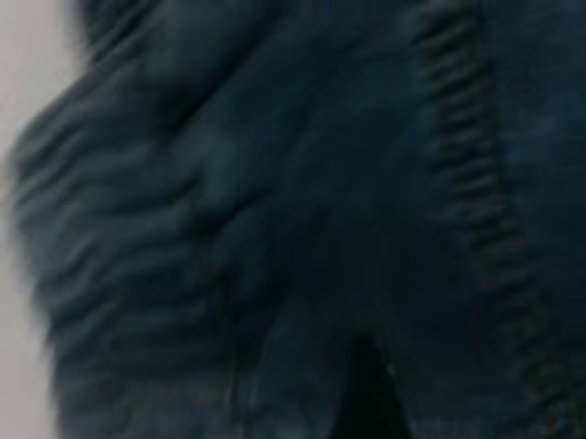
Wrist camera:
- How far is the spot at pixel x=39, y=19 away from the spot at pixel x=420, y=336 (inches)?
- Roughly 6.6 in
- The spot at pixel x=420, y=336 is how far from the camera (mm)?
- Roughly 162 mm
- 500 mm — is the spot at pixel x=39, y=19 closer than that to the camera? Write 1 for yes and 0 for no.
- 1
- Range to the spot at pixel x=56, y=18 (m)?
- Roughly 0.197 m
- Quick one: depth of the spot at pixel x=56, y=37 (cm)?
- Roughly 20.0 cm
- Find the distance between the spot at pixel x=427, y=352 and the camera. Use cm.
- Roughly 16.2 cm
